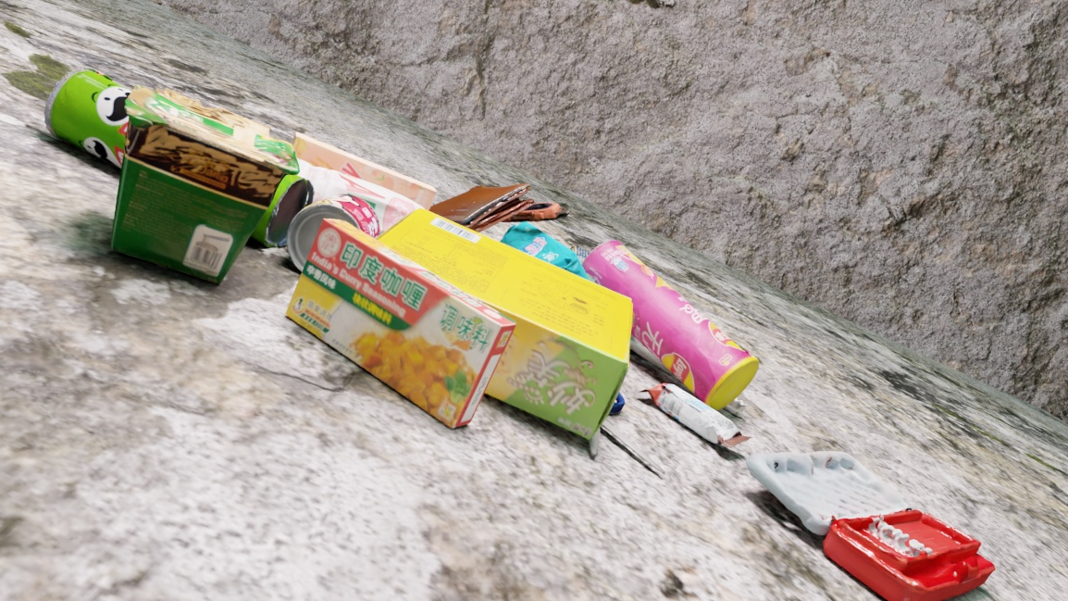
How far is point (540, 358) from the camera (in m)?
0.642
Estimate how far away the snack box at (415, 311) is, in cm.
57.5
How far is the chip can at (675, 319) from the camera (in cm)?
91.8
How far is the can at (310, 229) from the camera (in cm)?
74.6
